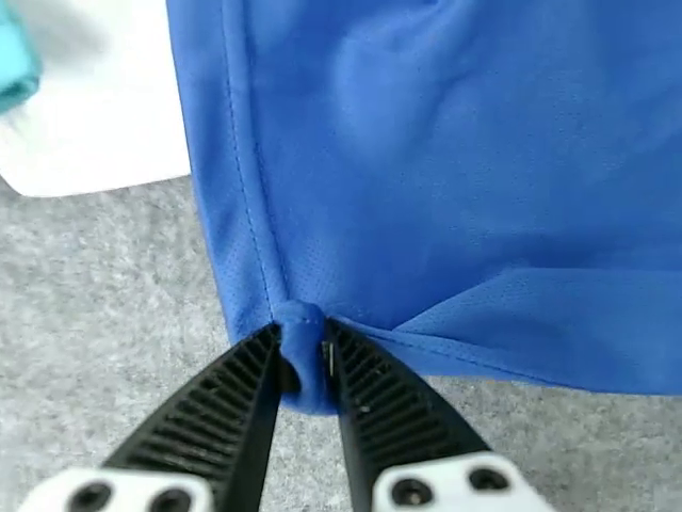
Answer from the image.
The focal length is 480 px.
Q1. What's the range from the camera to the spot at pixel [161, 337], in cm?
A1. 18.3 centimetres

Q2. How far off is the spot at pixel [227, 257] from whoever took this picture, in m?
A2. 0.162 metres

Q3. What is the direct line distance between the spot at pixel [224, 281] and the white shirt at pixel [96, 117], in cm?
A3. 6.5 centimetres

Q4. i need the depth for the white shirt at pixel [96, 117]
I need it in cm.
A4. 15.2 centimetres

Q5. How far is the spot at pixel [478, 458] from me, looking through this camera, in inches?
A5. 3.0 inches

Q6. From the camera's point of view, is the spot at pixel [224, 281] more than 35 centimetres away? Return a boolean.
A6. false

